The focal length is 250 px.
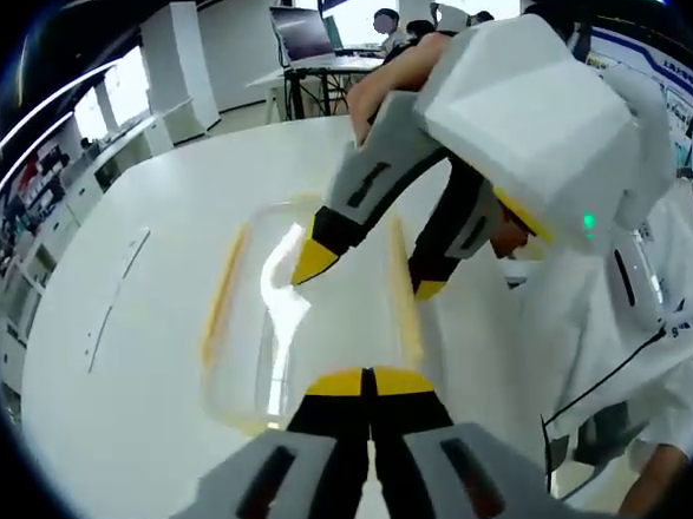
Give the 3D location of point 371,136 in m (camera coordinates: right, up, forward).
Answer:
(0.009, 0.049, 0.090)

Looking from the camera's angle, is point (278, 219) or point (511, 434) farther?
point (278, 219)

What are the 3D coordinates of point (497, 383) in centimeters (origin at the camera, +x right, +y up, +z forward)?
(13.1, -11.2, 17.1)

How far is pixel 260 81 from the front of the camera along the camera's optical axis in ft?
5.385

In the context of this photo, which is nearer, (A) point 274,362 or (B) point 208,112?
(A) point 274,362

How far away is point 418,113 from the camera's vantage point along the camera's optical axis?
0.253ft

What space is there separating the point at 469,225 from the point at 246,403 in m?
0.229

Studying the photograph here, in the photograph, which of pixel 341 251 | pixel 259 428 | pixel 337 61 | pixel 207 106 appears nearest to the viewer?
pixel 341 251

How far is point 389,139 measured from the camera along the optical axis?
90 mm

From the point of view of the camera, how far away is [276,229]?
33.0 cm

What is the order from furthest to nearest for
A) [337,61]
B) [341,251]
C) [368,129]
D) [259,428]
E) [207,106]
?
[207,106], [337,61], [259,428], [341,251], [368,129]

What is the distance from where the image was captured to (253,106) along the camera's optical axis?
3.864 m

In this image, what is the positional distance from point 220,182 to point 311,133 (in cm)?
24.8

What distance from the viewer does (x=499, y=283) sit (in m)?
0.236

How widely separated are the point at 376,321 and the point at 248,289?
14.7 cm

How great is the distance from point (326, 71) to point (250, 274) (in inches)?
24.45

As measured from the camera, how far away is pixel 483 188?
0.111 m

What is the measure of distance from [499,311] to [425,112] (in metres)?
0.221

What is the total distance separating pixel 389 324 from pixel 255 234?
21.8 centimetres

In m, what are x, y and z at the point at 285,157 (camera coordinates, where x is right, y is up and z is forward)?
(-0.129, 0.209, 0.474)

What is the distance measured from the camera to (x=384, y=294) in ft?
0.814

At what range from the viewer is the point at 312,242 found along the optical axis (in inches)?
5.14

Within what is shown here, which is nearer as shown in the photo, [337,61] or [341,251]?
[341,251]
